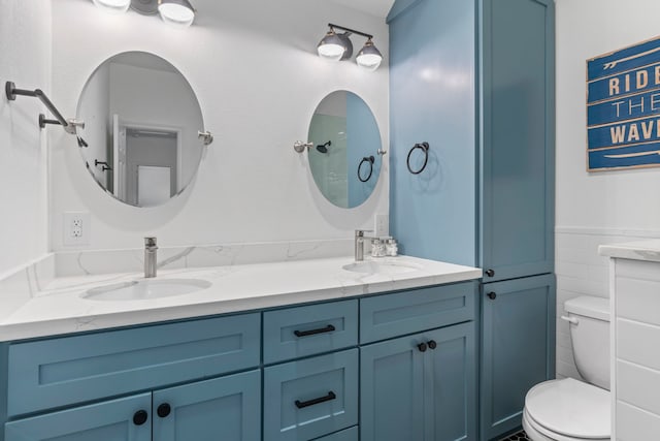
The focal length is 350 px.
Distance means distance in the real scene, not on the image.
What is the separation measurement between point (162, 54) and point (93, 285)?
1.03 meters

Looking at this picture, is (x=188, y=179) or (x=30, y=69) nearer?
(x=30, y=69)

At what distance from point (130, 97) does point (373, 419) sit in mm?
1669

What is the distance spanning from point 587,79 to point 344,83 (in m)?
1.26

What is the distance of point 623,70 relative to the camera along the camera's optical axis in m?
1.63

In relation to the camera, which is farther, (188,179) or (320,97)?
(320,97)

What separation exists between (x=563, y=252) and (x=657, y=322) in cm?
101

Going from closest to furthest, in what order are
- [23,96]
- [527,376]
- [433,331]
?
[23,96]
[433,331]
[527,376]

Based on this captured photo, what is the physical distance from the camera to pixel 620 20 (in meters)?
1.65

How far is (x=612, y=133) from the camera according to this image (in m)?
1.66

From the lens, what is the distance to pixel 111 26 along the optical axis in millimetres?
1459

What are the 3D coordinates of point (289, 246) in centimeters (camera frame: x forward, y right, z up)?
(184, -22, -14)

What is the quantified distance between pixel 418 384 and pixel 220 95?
1582mm

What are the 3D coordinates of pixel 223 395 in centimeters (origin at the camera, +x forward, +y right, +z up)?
(104, -32, -52)

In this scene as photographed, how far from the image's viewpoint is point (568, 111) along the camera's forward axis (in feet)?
6.08

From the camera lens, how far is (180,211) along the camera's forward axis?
159 centimetres

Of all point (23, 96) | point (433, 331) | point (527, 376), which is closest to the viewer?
point (23, 96)

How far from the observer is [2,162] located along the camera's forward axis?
0.93 m

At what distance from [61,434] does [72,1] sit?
5.13 ft

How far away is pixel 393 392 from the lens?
53.2 inches

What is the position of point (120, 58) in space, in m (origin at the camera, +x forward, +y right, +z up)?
(1.48, -0.90, 0.69)

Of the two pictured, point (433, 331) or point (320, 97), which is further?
point (320, 97)

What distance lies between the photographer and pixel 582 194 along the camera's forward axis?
180 cm
